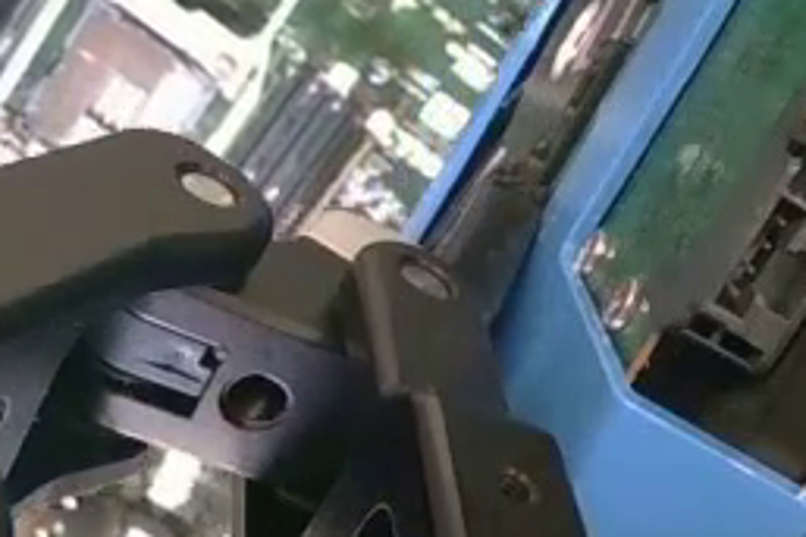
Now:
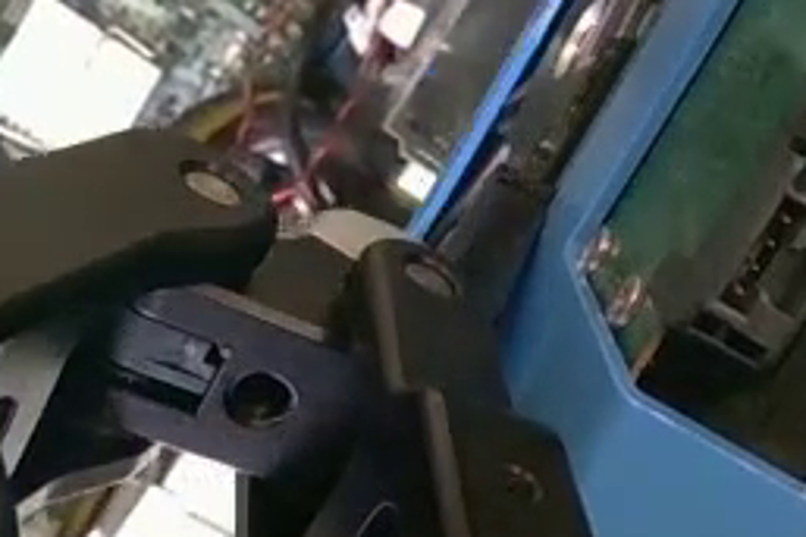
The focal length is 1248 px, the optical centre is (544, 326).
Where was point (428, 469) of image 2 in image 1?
on the gripper
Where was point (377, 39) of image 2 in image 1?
out of view
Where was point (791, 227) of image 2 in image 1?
moved
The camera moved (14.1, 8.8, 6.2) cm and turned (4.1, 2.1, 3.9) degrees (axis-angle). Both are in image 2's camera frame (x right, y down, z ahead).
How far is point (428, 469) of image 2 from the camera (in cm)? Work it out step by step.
Match in image 1: it moves with the camera, so can't triangulate
Estimated depth ≈ 9.0 cm
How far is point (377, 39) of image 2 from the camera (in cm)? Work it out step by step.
Match in image 1: out of view, so can't triangulate
Estimated depth ≈ 37.2 cm
